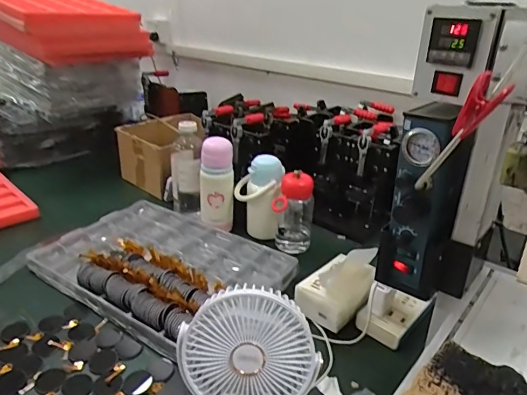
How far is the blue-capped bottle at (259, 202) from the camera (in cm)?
90.8
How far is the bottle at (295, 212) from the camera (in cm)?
88.6
